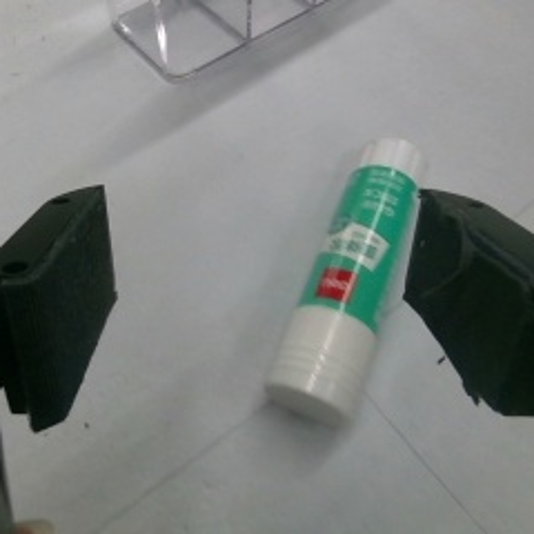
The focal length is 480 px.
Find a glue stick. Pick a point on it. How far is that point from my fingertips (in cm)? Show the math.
Where the fingertips would meet: at (250, 246), depth ≈ 10.8 cm
Glue stick: at (328, 345), depth ≈ 13.1 cm
Ahead = object depth − fingertip depth = 13.1 − 10.8 = 2.3 cm
Right of the fingertips ≈ 2.2 cm
Down from the fingertips ≈ 2.6 cm
Straight-line distance = √(ahead² + right² + down²) = √(2.3² + 2.2² + 2.6²) = 4.1 cm
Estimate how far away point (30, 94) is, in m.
0.214
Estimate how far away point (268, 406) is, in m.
0.148
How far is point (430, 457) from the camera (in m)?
0.139
